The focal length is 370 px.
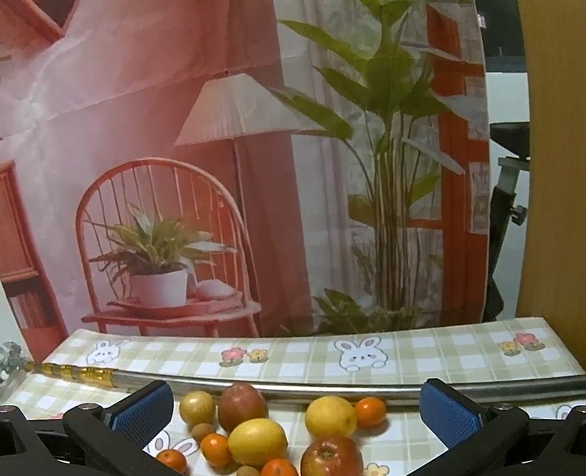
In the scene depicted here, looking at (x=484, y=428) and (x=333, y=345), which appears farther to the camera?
(x=333, y=345)

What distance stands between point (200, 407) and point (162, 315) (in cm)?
46.5

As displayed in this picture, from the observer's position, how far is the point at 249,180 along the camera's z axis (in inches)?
29.04

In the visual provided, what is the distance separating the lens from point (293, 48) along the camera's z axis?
0.653 metres

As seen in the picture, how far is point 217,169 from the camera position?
0.733 meters

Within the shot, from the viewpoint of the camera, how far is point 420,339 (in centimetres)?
56.2

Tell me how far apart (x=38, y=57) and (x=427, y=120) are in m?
0.855

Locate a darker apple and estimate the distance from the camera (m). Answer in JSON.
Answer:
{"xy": [243, 406], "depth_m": 0.401}

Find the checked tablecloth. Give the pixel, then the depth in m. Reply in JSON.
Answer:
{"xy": [441, 350], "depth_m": 0.526}

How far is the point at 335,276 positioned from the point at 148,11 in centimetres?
68.4

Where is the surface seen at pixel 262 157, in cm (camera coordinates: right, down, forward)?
(-5.8, -15.6, 72.2)

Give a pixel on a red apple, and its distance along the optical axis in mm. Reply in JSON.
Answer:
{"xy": [330, 460], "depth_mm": 304}

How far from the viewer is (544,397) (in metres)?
0.368

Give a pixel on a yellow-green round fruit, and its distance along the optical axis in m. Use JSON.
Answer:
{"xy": [197, 407], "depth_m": 0.421}

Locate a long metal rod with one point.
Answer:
[340,389]

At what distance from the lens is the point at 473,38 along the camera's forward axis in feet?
2.015

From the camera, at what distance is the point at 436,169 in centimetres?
70.1

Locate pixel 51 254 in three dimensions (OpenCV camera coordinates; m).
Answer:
(-0.595, 0.019, 0.807)

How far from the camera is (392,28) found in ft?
2.058

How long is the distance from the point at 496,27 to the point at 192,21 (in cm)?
109.5

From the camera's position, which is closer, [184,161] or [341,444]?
[341,444]

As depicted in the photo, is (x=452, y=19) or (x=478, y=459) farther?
(x=452, y=19)
